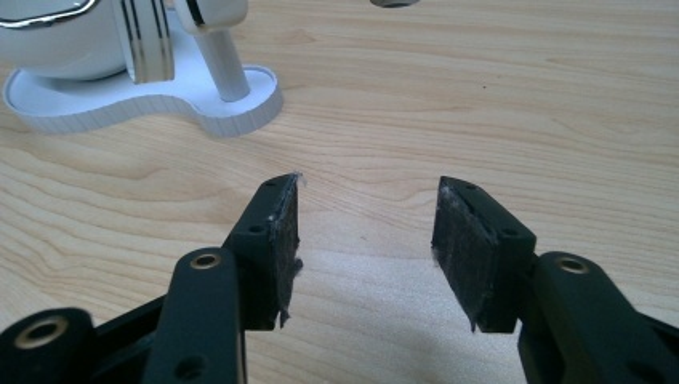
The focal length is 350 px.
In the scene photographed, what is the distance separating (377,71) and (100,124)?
0.199m

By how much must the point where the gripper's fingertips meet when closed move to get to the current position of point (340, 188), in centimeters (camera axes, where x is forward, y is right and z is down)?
(7.0, -0.8, -0.8)

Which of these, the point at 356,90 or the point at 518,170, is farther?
the point at 356,90

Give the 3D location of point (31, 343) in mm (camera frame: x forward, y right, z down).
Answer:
(52, -46, 23)

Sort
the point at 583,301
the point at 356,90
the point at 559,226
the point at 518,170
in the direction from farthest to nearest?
the point at 356,90 → the point at 518,170 → the point at 559,226 → the point at 583,301

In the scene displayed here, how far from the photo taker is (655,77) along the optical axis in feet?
0.681

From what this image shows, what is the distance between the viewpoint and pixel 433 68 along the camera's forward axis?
0.790 ft

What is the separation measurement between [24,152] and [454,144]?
28.5cm

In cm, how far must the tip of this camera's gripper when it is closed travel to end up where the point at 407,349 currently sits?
5.7

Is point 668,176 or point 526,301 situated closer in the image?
point 526,301

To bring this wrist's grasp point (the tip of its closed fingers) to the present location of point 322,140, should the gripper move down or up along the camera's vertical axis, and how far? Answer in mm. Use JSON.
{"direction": "up", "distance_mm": 37}

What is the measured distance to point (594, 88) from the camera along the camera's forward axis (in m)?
0.208

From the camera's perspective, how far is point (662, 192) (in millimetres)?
158

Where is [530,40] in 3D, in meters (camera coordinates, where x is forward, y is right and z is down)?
(0.248, 0.138, -0.108)

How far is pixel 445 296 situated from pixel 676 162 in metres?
0.136

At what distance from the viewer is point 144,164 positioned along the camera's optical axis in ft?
0.702

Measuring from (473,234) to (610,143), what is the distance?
15.3 cm

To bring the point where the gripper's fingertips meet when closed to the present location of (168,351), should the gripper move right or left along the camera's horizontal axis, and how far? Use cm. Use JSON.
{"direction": "left", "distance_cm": 3.3}

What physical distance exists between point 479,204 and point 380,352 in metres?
0.075

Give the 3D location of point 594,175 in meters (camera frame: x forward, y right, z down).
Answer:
(0.168, 0.125, -0.008)

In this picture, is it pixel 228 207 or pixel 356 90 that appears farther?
pixel 356 90

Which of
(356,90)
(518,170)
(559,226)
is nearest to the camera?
(559,226)

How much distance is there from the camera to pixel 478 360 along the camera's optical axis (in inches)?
4.88

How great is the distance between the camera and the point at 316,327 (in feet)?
0.454

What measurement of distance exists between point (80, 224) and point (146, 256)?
0.052 m

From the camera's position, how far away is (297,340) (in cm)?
13.6

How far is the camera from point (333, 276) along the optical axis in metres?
0.151
